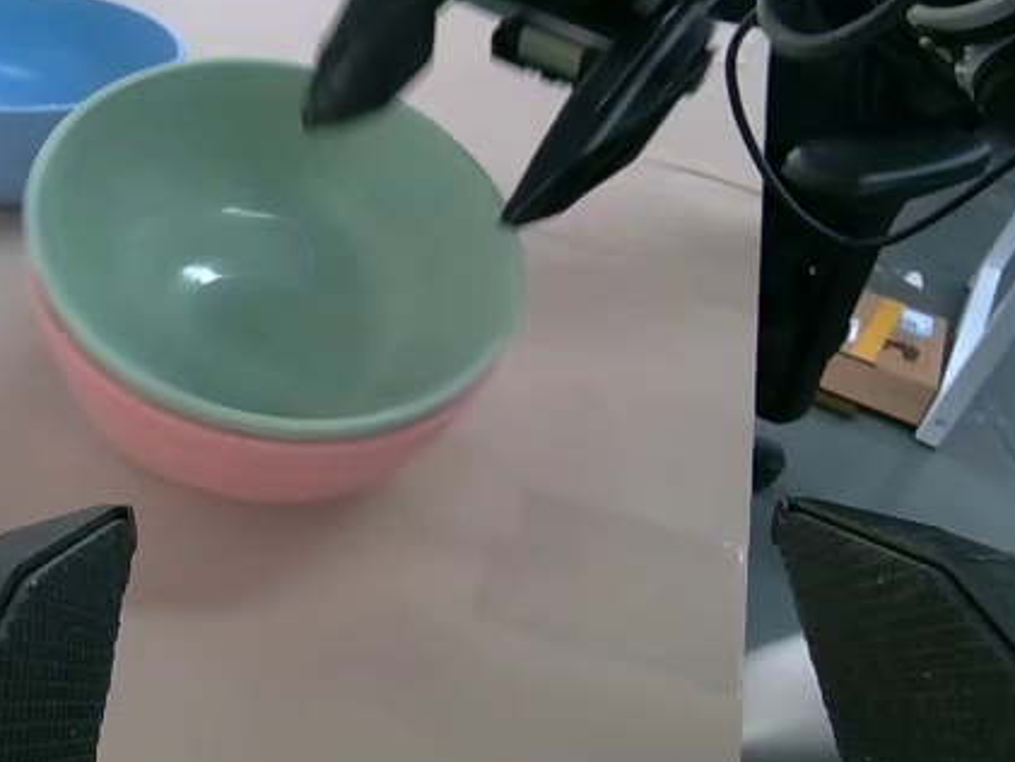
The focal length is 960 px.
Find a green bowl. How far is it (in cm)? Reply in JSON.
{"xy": [283, 280], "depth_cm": 32.4}
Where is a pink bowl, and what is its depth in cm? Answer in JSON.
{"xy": [223, 461], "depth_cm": 23.3}
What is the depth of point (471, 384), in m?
0.241
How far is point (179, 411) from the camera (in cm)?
21.8
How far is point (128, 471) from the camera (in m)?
0.275
